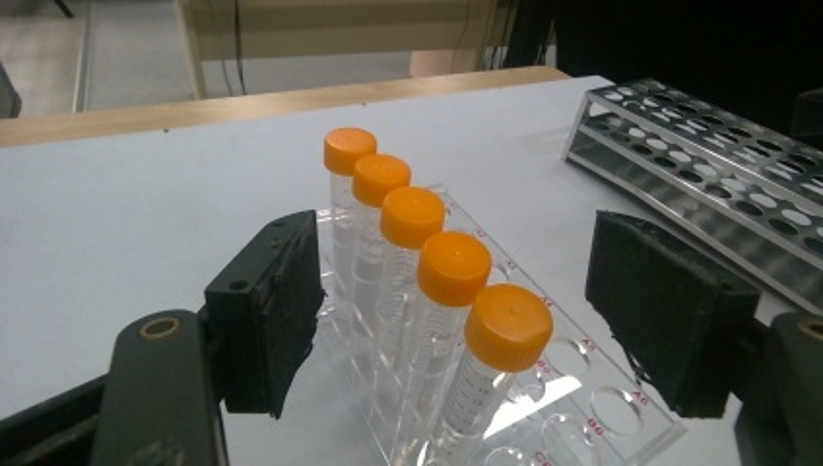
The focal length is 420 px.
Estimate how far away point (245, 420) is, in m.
0.195
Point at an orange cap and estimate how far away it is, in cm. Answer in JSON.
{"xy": [509, 325], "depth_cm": 10.3}
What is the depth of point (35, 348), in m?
0.209
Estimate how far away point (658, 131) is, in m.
0.339
